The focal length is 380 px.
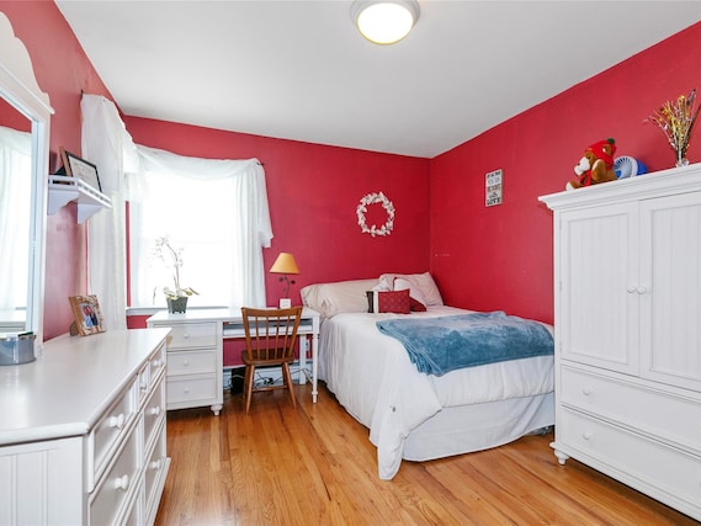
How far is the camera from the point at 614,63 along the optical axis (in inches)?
95.4

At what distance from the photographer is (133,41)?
2253 mm

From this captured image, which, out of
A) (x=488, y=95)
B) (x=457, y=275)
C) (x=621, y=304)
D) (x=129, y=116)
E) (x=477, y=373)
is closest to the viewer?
(x=621, y=304)

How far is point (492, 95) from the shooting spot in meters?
2.88

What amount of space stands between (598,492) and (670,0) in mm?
2489

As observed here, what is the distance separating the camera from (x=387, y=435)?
6.90 feet

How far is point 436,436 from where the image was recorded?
2.29 meters

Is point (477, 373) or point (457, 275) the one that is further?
point (457, 275)

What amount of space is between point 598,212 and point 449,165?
234 centimetres

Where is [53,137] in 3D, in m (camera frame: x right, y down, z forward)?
(-1.43, -0.60, 1.89)

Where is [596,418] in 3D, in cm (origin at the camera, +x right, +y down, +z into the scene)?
(132, 83, 202)

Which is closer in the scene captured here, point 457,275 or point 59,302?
point 59,302

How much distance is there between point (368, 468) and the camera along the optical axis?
7.14ft

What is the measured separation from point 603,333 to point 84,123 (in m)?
3.08

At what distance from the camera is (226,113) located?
10.8 ft

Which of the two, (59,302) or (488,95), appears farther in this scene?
(488,95)

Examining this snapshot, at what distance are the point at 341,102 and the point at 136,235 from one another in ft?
6.85

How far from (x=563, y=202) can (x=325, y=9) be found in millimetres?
1674

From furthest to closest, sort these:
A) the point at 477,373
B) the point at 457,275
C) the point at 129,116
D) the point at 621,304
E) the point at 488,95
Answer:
the point at 457,275
the point at 129,116
the point at 488,95
the point at 477,373
the point at 621,304

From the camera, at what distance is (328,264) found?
161 inches

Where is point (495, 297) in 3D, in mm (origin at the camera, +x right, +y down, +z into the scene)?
(1334, 316, 3479)

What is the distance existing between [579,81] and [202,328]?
3297 mm

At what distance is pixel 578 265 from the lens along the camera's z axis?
2.14m
